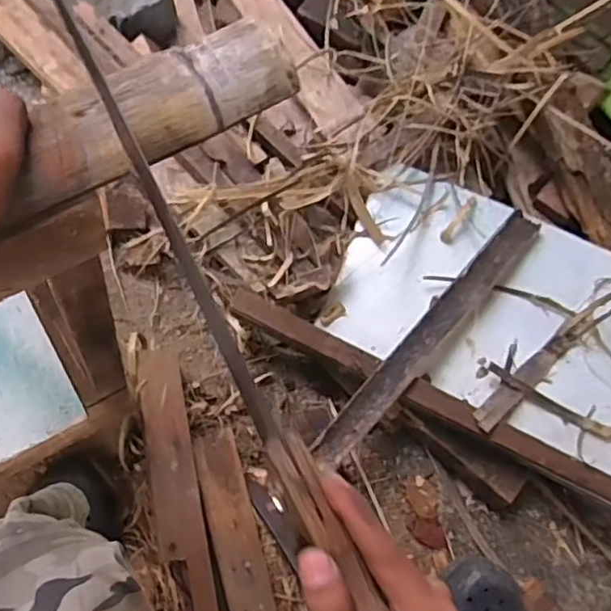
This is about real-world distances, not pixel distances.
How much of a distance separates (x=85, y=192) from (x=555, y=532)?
0.82 metres

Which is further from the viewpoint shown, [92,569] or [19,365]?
[19,365]

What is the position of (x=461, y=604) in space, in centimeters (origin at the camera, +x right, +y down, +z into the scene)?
(19.5, 38.0, 77.0)

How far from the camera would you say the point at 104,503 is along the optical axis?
2.627 feet

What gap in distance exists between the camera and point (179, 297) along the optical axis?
930mm

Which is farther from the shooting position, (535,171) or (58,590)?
(535,171)

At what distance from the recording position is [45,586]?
30.3 centimetres

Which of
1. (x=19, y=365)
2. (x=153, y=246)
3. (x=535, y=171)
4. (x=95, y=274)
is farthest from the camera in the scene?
(x=535, y=171)

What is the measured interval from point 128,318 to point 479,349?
0.50 metres

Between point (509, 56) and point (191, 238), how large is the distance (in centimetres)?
50.0

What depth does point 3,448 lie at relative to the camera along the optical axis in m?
0.69

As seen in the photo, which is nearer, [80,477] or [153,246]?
[80,477]

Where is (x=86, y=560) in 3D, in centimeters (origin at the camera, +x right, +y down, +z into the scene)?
(-12.6, 14.7, 32.5)

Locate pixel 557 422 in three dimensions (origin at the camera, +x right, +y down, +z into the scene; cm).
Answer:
(33.1, 16.5, 88.5)

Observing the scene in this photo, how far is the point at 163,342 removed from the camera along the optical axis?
3.006 ft

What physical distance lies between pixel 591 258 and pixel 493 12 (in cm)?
36.1

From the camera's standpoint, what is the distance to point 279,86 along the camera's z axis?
39.9 centimetres

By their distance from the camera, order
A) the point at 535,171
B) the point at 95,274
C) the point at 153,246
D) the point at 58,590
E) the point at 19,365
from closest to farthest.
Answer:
the point at 58,590 → the point at 95,274 → the point at 19,365 → the point at 153,246 → the point at 535,171

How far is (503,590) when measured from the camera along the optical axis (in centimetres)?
78.0

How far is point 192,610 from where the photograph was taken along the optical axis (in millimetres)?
718

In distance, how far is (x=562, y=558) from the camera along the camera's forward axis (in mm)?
888

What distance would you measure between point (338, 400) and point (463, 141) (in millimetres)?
398

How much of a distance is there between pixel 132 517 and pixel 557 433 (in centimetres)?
58.8
